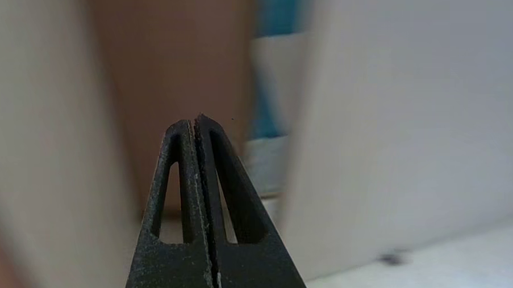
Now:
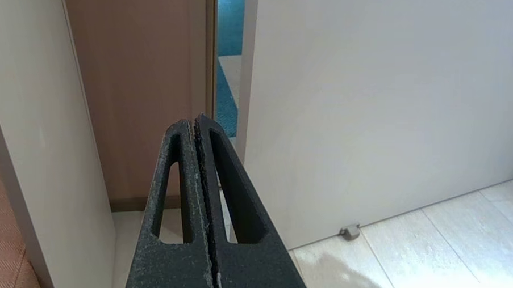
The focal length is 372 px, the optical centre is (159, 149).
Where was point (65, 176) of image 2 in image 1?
[97, 232]
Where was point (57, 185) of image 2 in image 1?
[90, 251]
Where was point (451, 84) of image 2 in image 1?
out of view
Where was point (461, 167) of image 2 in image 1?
out of view
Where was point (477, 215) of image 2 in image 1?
out of view
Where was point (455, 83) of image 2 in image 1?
out of view
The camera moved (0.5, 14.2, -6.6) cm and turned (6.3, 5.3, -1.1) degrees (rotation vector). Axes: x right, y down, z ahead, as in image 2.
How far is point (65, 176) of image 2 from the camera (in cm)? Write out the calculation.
In image 1: (97, 232)
Lens distortion: small
With the camera's turn undone = (97, 232) rotated by (-6.3, -5.3, 1.1) degrees = (56, 277)
Shift in y = 277 − 176 = 101 px
Pixels from centre = 277 − 149 = 128 px
Depth = (focal length × move down − pixels from centre × move ahead) ÷ shift = (372 × 14.2 − 128 × (-6.6)) ÷ 101 = (5282.4 − (-844.8)) ÷ 101 = 6127.2 ÷ 101 = 60.7 cm
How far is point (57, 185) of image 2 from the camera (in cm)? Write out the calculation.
In image 1: (90, 251)
Lens distortion: small
With the camera's turn undone = (90, 251) rotated by (-6.3, -5.3, 1.1) degrees = (48, 298)
Shift in y = 298 − 185 = 113 px
Pixels from centre = 298 − 149 = 149 px
Depth = (focal length × move down − pixels from centre × move ahead) ÷ shift = (372 × 14.2 − 149 × (-6.6)) ÷ 113 = (5282.4 − (-983.4)) ÷ 113 = 6265.8 ÷ 113 = 55.4 cm
